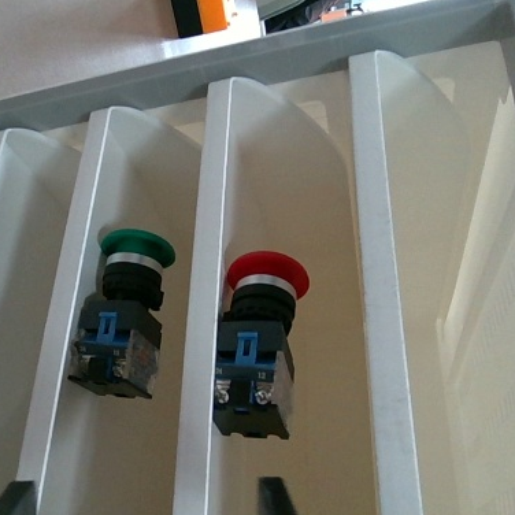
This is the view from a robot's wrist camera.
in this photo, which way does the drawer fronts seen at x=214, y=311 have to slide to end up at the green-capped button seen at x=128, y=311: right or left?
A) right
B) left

B

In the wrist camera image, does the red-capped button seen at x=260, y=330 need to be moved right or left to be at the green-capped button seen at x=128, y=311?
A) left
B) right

A

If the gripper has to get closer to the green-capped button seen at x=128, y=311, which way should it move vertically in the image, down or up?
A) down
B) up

B

